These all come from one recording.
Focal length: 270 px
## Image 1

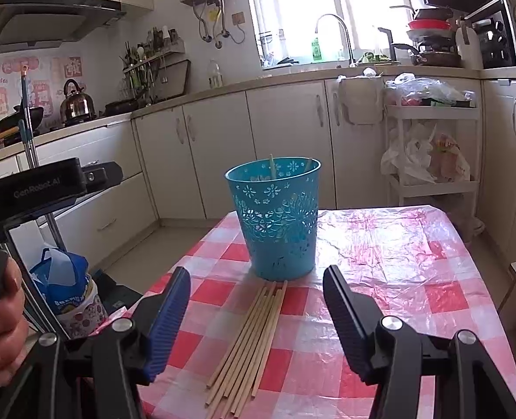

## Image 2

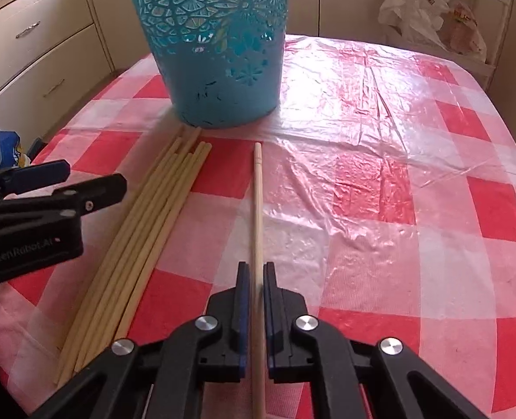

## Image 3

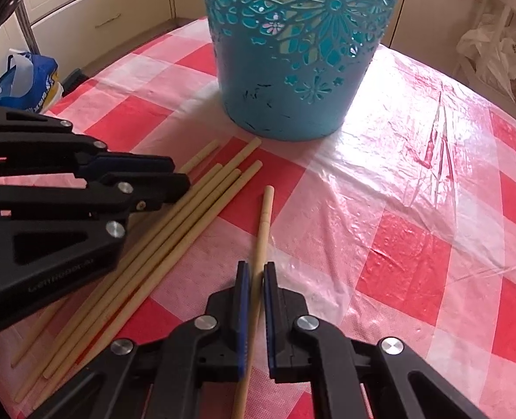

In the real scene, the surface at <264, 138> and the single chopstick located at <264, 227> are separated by 0.07 m, point to point.
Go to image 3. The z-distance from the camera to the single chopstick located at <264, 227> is 0.14 m.
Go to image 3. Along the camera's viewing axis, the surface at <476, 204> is 0.16 m out.
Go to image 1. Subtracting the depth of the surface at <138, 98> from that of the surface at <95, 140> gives -0.44 m.
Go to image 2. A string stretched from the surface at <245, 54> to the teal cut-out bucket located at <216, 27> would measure 0.03 m.
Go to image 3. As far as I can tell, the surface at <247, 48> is 0.13 m from the camera.
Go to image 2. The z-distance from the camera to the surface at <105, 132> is 0.23 m.
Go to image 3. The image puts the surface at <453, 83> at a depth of 0.25 m.
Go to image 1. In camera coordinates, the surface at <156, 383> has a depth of 0.23 m.
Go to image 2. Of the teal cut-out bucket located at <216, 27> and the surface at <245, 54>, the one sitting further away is the surface at <245, 54>.
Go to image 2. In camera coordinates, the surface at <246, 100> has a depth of 0.20 m.
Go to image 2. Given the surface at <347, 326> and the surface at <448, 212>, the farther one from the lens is the surface at <448, 212>.
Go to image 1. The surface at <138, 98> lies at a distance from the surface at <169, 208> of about 0.82 m.
